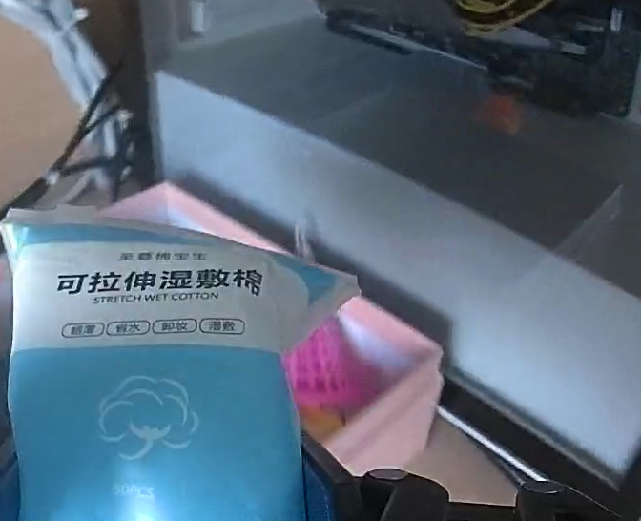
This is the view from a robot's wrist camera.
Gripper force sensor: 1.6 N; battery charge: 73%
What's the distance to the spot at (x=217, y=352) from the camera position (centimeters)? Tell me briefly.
The spot at (x=217, y=352) has a depth from the camera of 12.6 cm.

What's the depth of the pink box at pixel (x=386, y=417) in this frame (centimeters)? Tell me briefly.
The pink box at pixel (x=386, y=417) has a depth from the camera of 27.7 cm.

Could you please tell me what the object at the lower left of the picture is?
It is a blue and white package labelled as stretch wet cotton.

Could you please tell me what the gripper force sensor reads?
It reads 1.6 N.

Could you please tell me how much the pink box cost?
I'm sorry, but the price of the pink box can't be told from the photo.

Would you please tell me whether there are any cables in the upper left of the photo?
Yes, there are some cables in the upper left.

